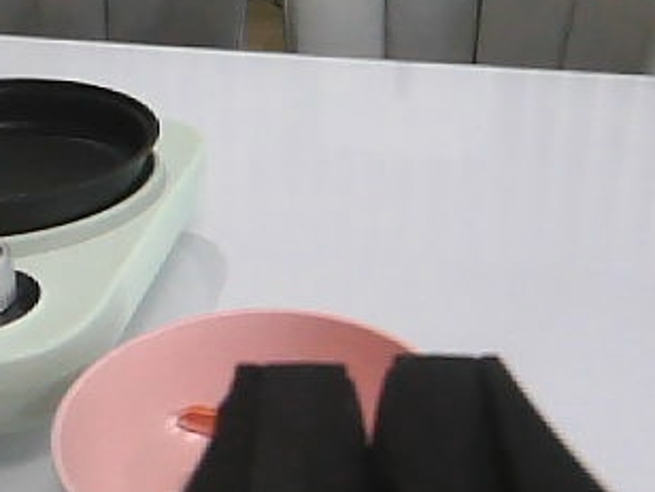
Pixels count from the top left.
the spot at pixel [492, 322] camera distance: 517 mm
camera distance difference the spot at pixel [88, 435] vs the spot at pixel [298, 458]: 258 mm
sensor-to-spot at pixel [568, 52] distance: 1261 mm
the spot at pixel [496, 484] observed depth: 89 mm
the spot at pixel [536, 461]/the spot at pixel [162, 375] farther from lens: The spot at pixel [162, 375]
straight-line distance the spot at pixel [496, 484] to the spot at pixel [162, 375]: 302 mm
